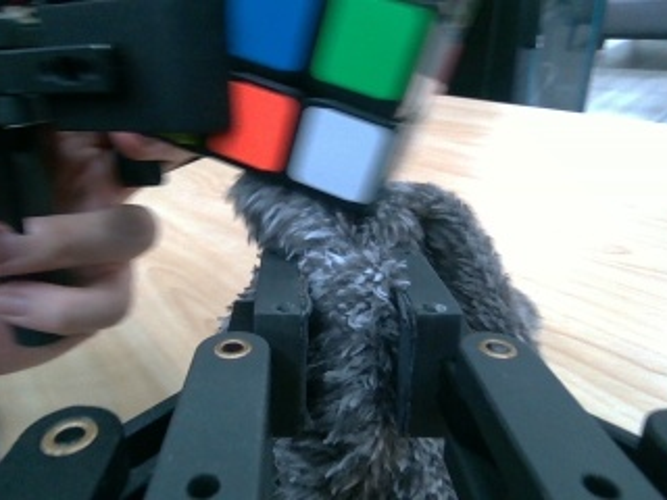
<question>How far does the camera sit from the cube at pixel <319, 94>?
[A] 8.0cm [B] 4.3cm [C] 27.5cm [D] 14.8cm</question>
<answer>A</answer>
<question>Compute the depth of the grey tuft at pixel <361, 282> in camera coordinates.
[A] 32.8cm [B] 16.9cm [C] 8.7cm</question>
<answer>C</answer>
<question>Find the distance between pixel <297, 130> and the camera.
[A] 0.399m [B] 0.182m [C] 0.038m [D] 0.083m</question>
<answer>D</answer>
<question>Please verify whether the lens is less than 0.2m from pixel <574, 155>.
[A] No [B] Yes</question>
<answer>A</answer>
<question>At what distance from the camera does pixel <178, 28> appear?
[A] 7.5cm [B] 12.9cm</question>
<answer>A</answer>
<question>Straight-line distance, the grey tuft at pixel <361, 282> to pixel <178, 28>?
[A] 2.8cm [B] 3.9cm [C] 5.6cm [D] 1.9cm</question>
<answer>C</answer>
